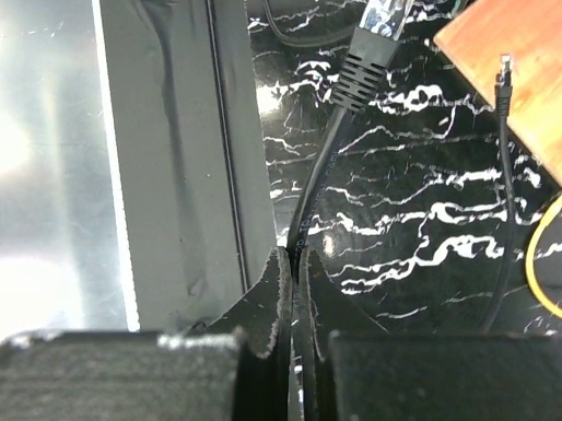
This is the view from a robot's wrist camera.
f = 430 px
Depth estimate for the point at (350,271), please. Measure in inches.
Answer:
18.2 inches from the camera.
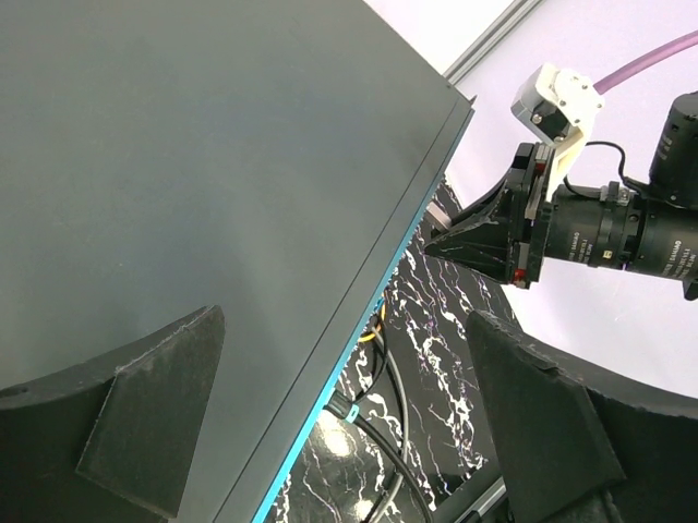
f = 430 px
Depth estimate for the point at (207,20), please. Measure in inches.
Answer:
11.1 inches from the camera.
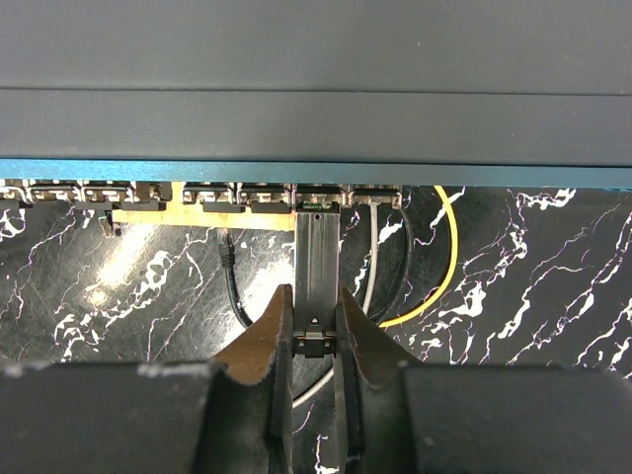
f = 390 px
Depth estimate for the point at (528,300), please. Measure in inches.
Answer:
16.9 inches from the camera.
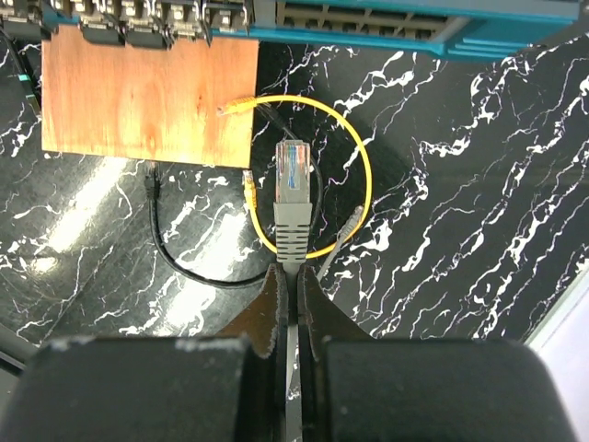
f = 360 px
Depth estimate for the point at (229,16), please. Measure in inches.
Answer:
4.3 inches from the camera.
